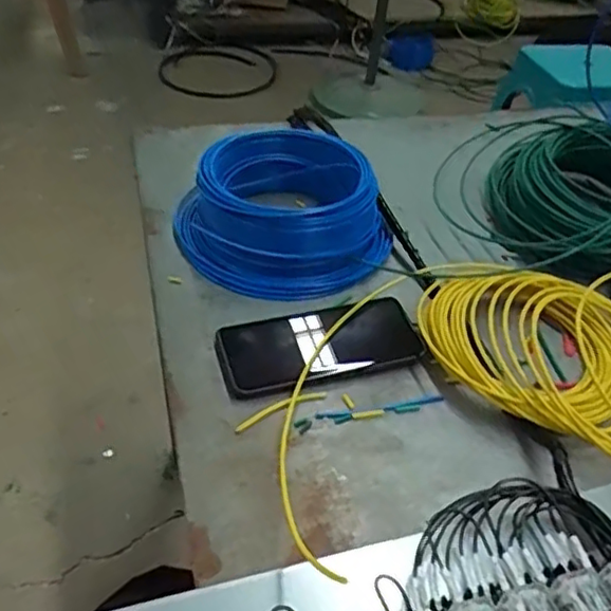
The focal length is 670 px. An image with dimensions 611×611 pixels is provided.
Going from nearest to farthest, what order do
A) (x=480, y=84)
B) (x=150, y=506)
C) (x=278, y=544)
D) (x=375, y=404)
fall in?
(x=278, y=544) → (x=375, y=404) → (x=150, y=506) → (x=480, y=84)

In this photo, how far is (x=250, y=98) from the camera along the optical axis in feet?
8.620

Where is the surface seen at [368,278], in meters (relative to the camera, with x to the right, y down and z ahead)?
(0.060, -0.026, 0.638)

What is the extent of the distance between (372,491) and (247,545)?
0.312 ft

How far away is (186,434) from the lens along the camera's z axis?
509 millimetres

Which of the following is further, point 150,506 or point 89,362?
point 89,362

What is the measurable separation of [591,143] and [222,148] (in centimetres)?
39.9

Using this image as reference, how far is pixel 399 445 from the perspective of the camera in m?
0.494

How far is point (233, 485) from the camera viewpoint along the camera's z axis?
461mm

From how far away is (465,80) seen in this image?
274.6 centimetres

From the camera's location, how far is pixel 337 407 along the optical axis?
1.697 ft

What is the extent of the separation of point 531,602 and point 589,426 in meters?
0.197

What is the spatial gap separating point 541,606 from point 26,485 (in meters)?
0.986

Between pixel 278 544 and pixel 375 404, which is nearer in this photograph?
pixel 278 544

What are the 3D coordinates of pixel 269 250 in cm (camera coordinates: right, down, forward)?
(-3.3, -5.1, 61.1)

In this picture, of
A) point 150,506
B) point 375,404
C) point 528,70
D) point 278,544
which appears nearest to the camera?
point 278,544

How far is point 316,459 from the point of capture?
0.483 metres

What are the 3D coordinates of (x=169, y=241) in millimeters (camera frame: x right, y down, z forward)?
(-131, -62, 644)

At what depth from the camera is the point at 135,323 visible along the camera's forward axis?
1.352 m

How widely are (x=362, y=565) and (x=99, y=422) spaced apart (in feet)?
3.140

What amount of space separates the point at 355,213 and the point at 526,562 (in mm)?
345

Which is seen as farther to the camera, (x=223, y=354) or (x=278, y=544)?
(x=223, y=354)

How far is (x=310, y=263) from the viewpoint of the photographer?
62.2 cm
